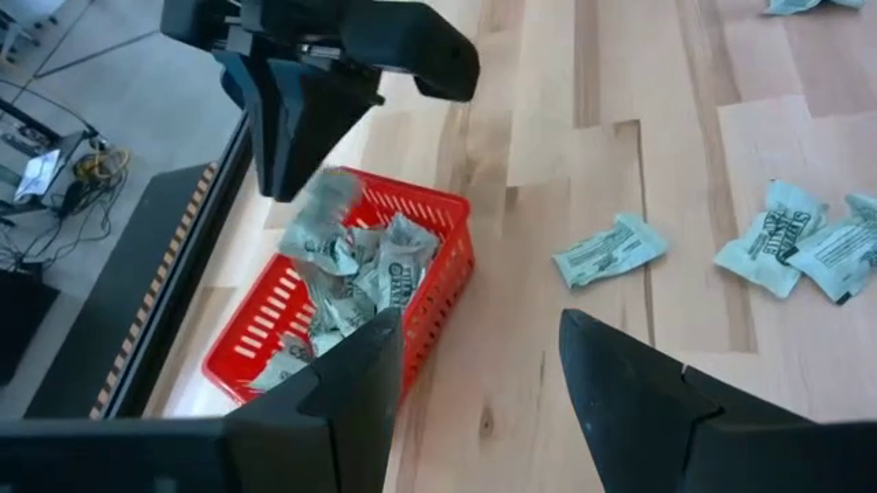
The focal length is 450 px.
Do you need to move left to be aligned with the red basket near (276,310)?
Yes
how far forward along the gripper's pointing direction is the red basket relative to the finger tips
Tell me briefly.
Approximately 156 mm.
